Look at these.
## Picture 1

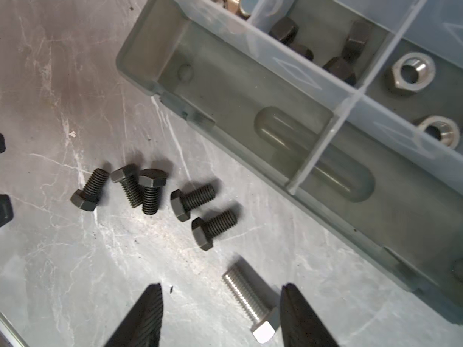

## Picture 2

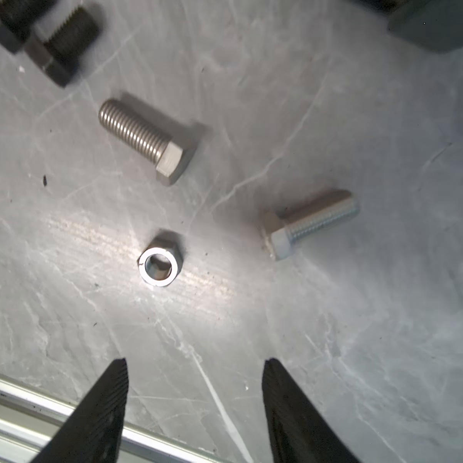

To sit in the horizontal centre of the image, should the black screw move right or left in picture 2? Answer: right
